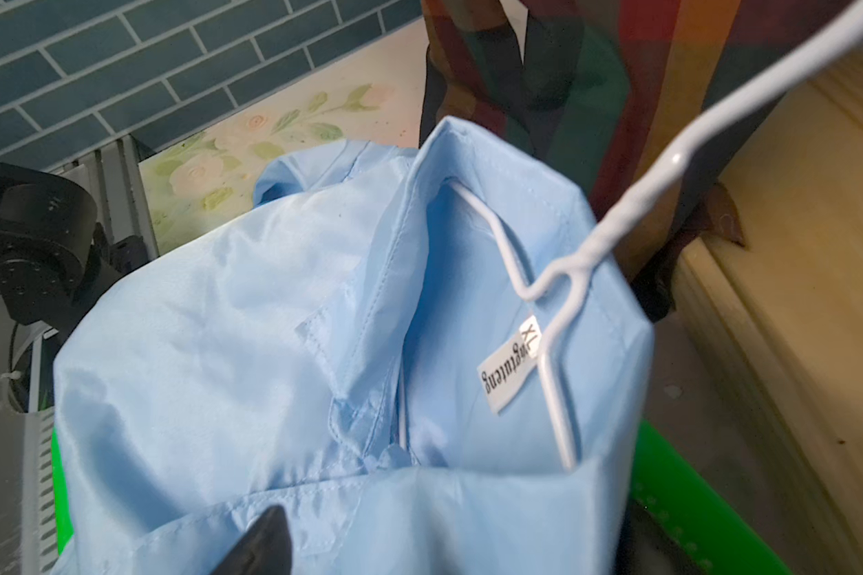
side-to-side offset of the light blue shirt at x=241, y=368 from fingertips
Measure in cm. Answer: Left by 9.3cm.
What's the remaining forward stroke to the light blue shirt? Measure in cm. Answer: 10.9cm.
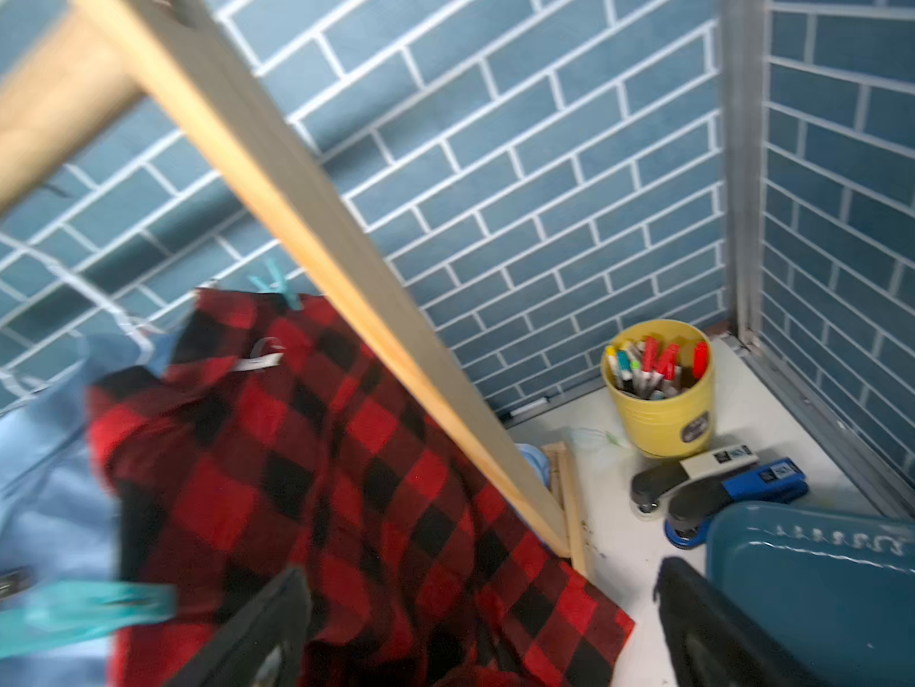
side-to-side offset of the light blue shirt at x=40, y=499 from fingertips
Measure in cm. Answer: Left by 28.7cm.
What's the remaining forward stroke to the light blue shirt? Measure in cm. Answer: 12.2cm.
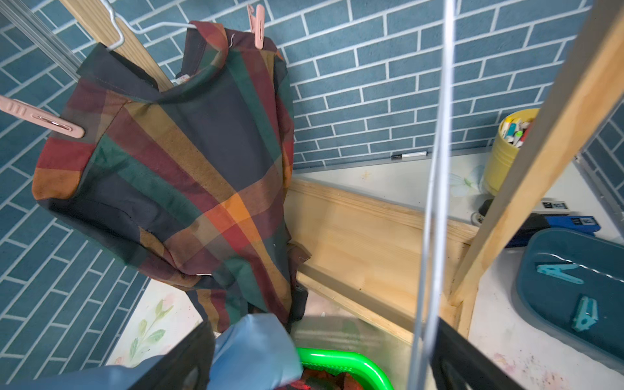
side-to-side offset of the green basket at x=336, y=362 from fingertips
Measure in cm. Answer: Right by 3.2cm.
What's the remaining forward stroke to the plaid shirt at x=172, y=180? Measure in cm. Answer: 24.7cm.
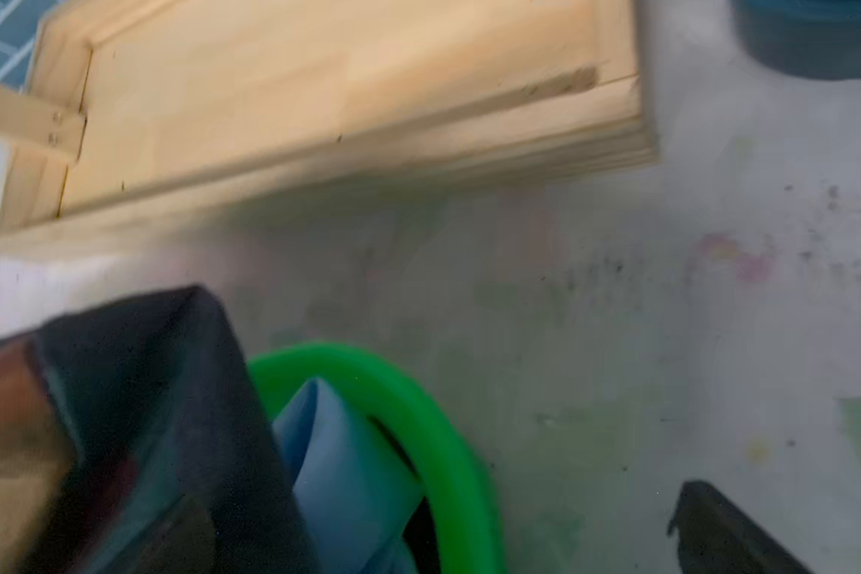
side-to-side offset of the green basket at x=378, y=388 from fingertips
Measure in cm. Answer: Left by 1.9cm.
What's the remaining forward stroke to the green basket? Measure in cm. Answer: 6.8cm.
